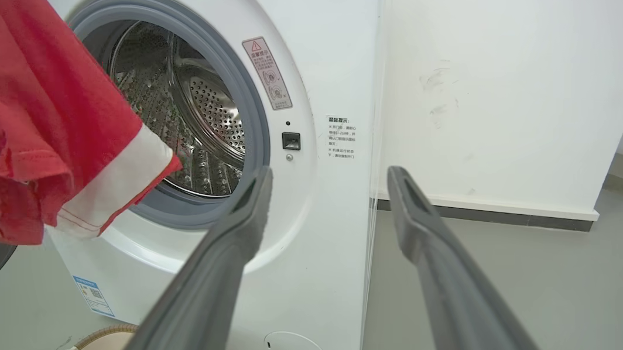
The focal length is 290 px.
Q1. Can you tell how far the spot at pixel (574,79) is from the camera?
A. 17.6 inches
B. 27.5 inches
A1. B

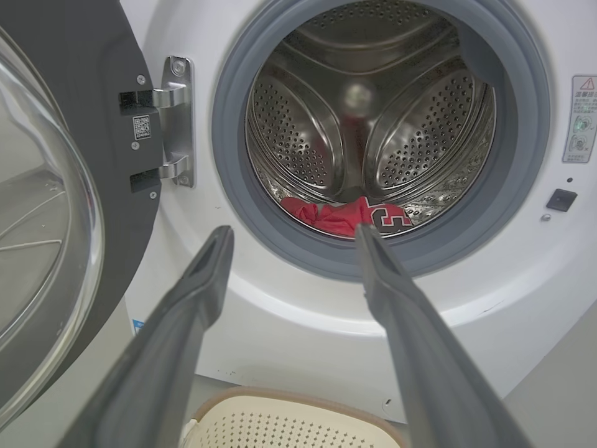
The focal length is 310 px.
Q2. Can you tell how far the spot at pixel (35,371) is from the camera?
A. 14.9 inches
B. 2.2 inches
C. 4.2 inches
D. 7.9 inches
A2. D

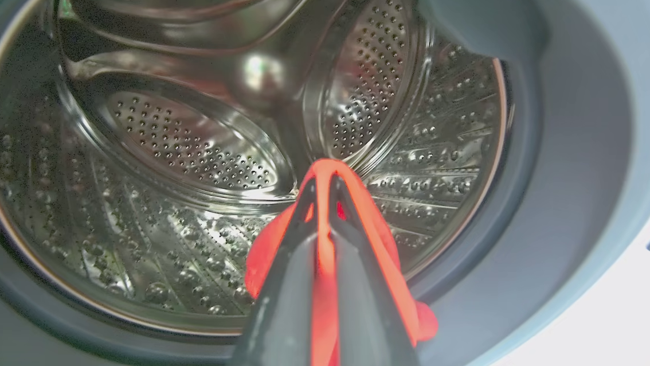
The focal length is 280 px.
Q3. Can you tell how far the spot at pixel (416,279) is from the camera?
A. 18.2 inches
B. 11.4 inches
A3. B

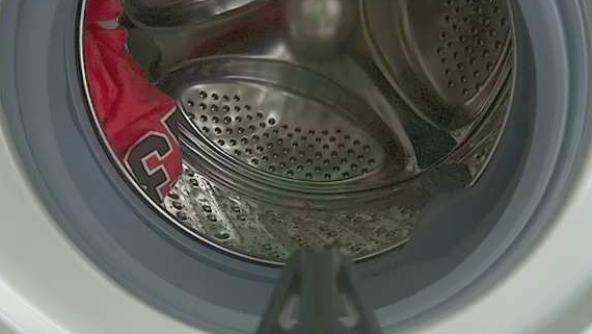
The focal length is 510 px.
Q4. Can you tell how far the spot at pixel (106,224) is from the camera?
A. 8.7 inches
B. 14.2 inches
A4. B

